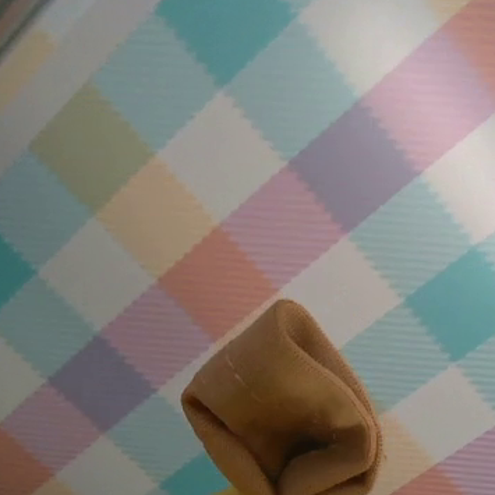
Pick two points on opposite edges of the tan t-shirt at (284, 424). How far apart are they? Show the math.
Real span ~ 2.4 cm
Opposite edges: (221, 472), (353, 373)
Span in the image = sqrt((353 - 221)**2 + (472 - 373)**2) = 165 px
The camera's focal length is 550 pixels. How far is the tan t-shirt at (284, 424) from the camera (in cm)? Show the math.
Distance = focal length * real span / span in the image = 550 * 2.4 / 165 = 8.0 cm
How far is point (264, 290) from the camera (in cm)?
54.7
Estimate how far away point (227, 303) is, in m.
0.554
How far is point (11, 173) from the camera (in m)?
0.525
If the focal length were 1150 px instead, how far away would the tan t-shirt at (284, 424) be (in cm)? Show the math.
Distance = focal length * real span / span in the image = 1150 * 2.4 / 165 = 16.7 cm
